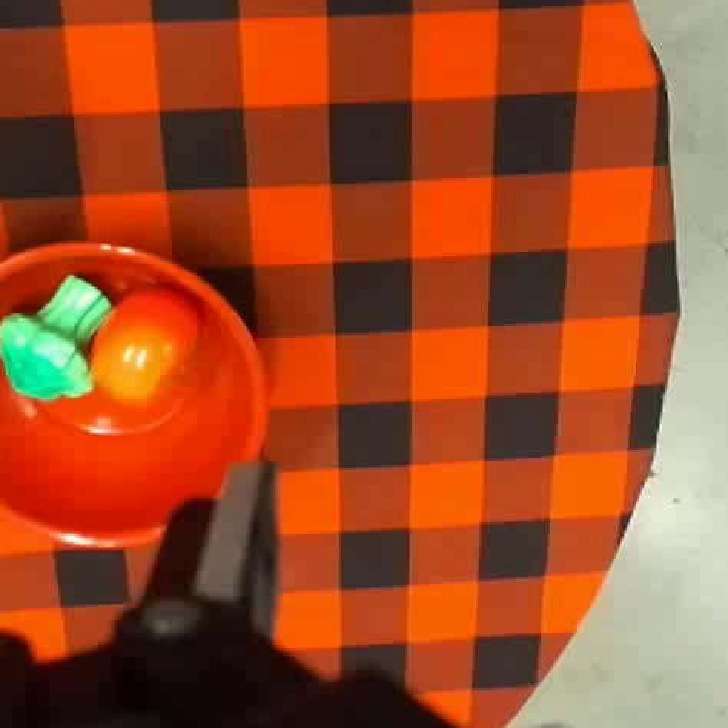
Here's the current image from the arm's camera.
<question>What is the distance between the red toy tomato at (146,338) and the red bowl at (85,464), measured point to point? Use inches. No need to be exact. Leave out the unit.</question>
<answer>4</answer>
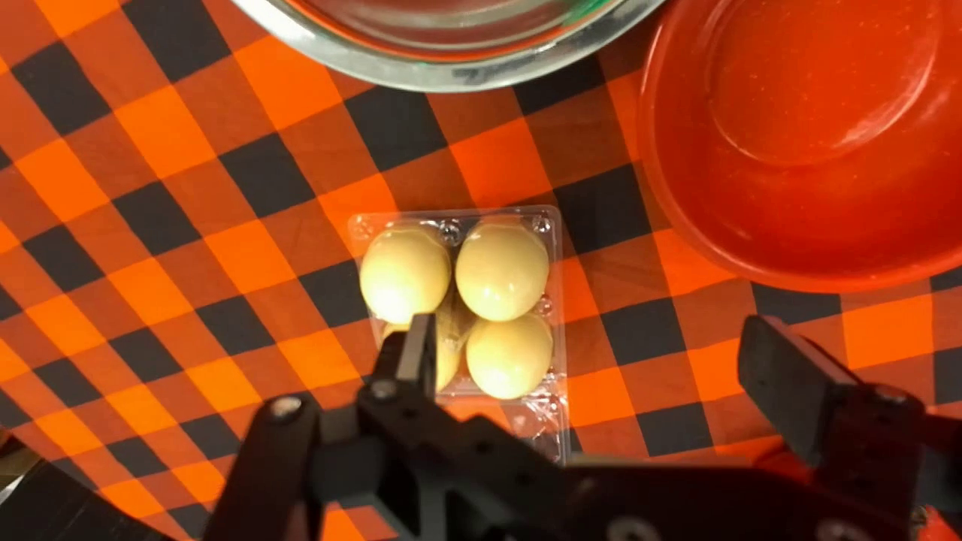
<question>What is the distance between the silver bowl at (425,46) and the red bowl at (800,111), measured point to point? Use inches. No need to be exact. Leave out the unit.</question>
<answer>7</answer>
